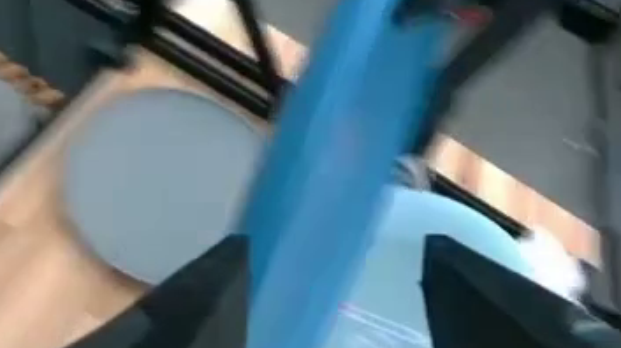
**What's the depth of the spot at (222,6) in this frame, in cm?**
87.8 cm

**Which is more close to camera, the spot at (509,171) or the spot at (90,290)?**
the spot at (90,290)

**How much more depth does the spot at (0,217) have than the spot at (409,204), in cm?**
9.5 cm

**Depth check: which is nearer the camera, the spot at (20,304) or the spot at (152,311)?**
the spot at (152,311)

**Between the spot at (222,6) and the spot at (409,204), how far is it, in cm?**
55.6 cm

